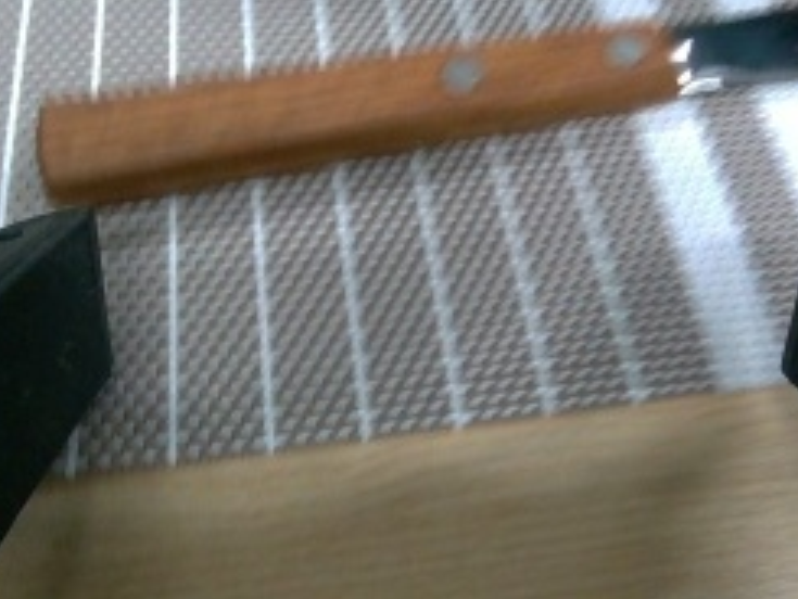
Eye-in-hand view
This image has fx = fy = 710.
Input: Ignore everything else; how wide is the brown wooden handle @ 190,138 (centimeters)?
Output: The width across the brown wooden handle @ 190,138 works out to 1.3 cm.
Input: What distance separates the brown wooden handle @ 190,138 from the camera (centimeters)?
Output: The brown wooden handle @ 190,138 is at a depth of 10.0 cm.
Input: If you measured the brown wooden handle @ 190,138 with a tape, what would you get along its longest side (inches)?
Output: End to end, the brown wooden handle @ 190,138 spans about 3.7 in.
